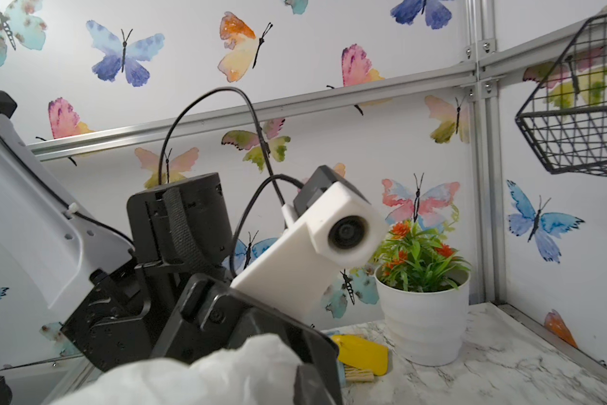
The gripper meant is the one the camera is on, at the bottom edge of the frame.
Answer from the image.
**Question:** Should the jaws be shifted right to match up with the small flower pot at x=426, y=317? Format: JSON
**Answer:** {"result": true}

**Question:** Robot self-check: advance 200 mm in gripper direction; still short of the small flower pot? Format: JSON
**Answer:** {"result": true}

